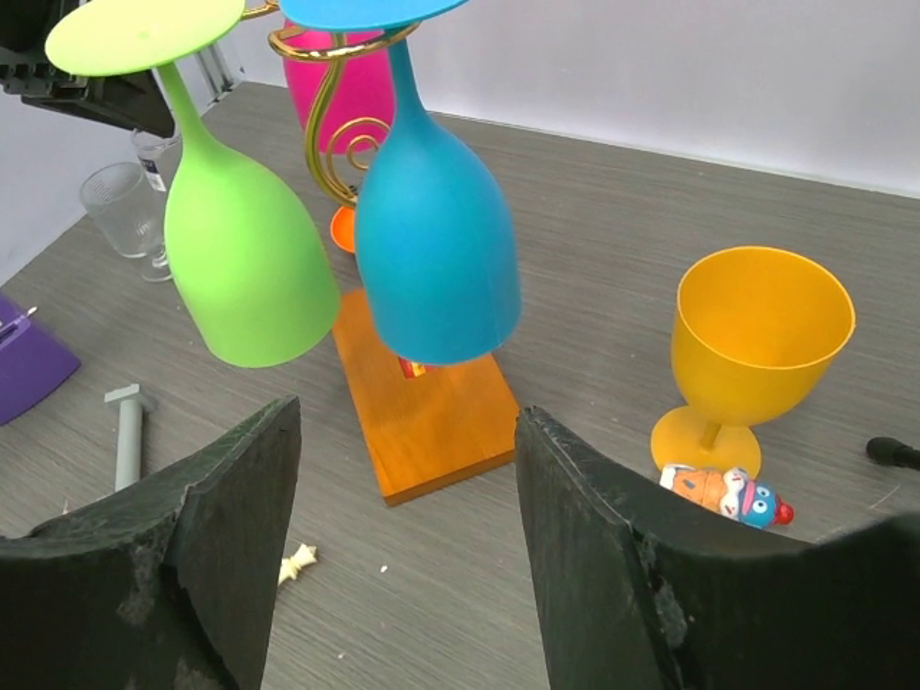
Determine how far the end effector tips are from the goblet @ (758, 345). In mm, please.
Looks like 317 millimeters.
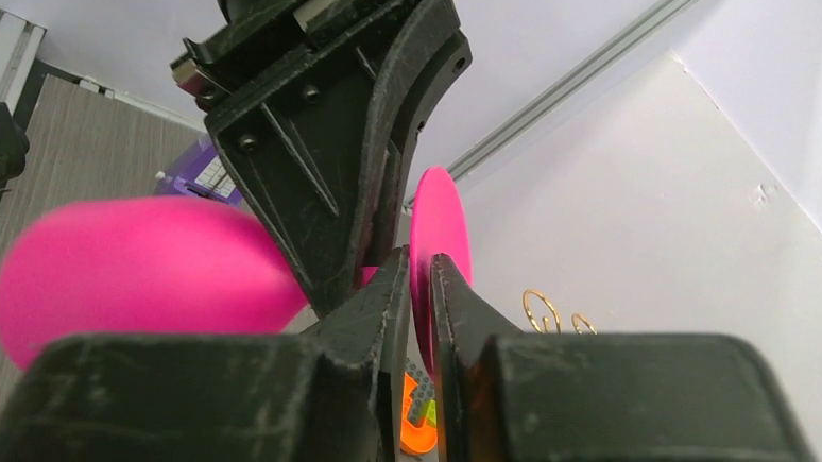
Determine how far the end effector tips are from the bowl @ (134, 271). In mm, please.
Looks like 93 millimeters.
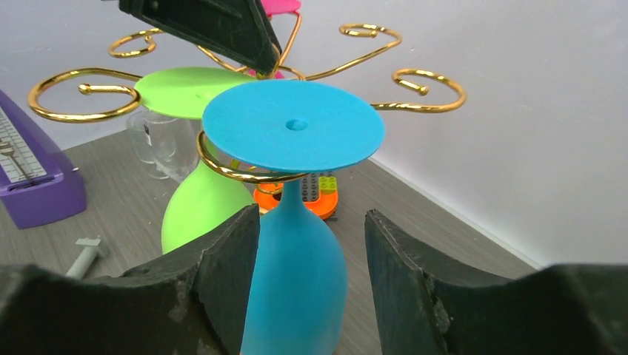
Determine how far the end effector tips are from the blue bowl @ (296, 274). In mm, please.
Looks like 39 millimeters.
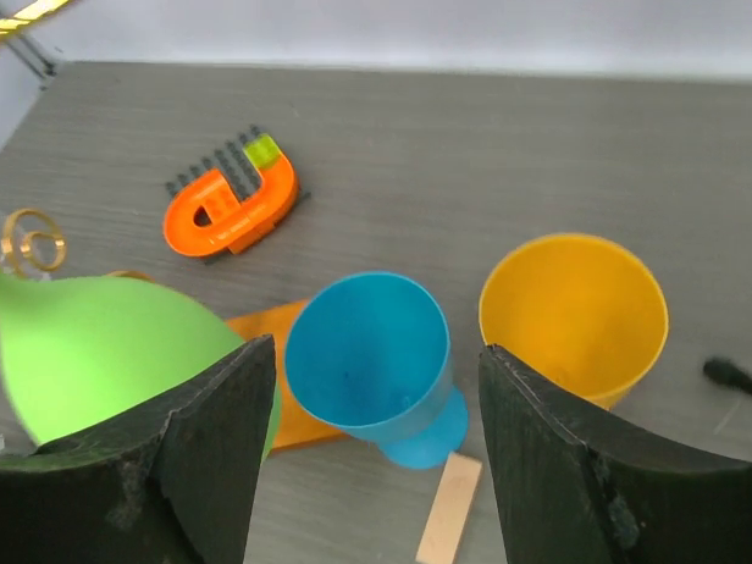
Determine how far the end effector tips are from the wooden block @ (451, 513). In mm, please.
Looks like 255 millimeters.
